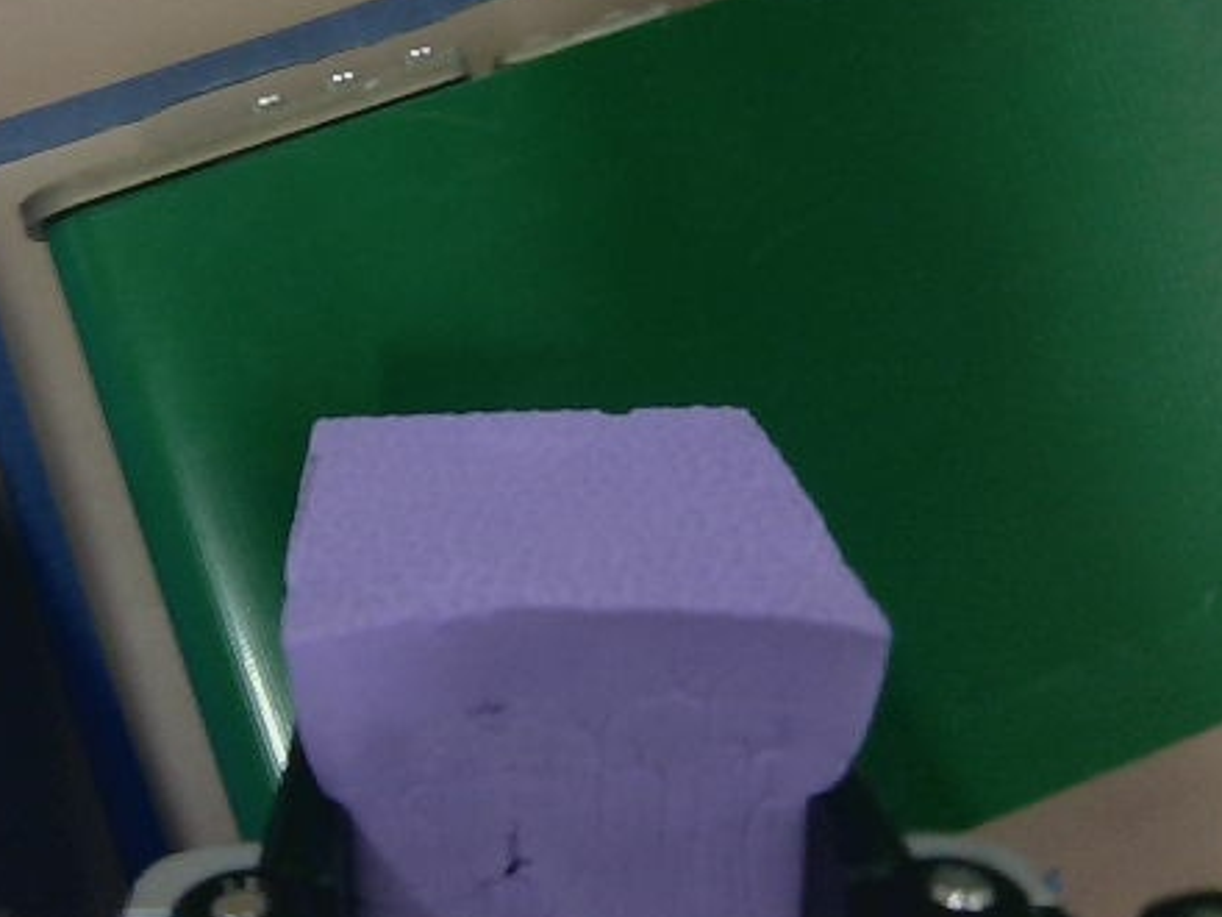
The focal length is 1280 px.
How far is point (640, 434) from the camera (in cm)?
16.8
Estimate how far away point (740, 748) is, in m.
0.13
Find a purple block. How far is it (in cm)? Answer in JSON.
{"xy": [573, 690], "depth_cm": 13.3}
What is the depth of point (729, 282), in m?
0.22
